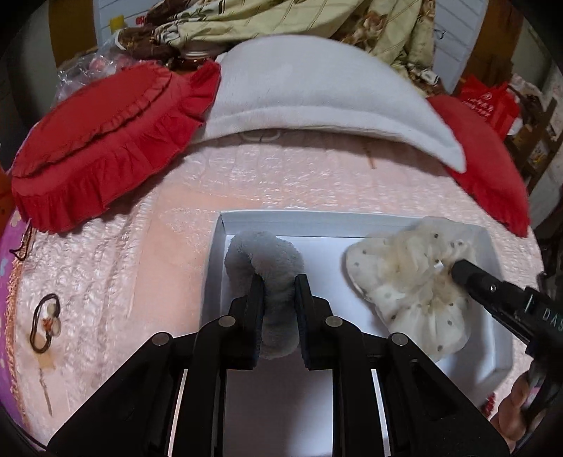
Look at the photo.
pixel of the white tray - (219, 239)
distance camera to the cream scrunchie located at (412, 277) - 139 millimeters
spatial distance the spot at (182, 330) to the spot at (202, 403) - 118 millimeters
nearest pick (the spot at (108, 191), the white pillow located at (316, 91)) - the spot at (108, 191)
